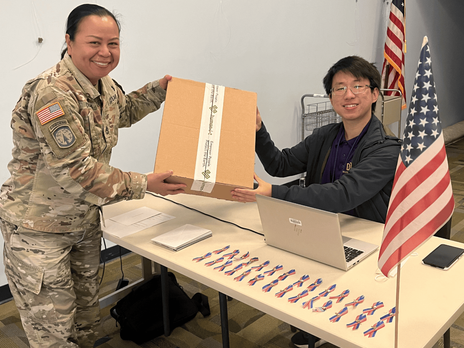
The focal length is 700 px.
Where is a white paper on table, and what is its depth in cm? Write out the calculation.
Pixel: (135, 226)
Edges: (103, 230), (174, 217)
Span in pixels = sqrt((174 - 103)**2 + (230 - 217)**2) = 72 px
True span ~ 25.8 cm
Distance = focal length * true span / span in pixels = 700 * 25.8 / 72 = 250.8 cm
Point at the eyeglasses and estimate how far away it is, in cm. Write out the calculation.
Pixel: (353, 88)
Edges: (331, 91), (372, 86)
Span in pixels = sqrt((372 - 331)**2 + (91 - 86)**2) = 41 px
True span ~ 14.9 cm
Distance = focal length * true span / span in pixels = 700 * 14.9 / 41 = 254.4 cm
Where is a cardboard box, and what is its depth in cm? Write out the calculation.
Pixel: (192, 131)
Edges: (195, 81), (220, 198)
Span in pixels = sqrt((220 - 195)**2 + (198 - 81)**2) = 120 px
True span ~ 40.2 cm
Distance = focal length * true span / span in pixels = 700 * 40.2 / 120 = 234.5 cm
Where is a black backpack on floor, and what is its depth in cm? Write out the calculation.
Pixel: (150, 310)
Edges: (116, 321), (206, 296)
Span in pixels = sqrt((206 - 116)**2 + (321 - 296)**2) = 93 px
True span ~ 39.3 cm
Distance = focal length * true span / span in pixels = 700 * 39.3 / 93 = 295.8 cm
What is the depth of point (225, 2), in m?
3.86
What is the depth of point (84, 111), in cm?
222.8
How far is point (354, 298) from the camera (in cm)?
197.3
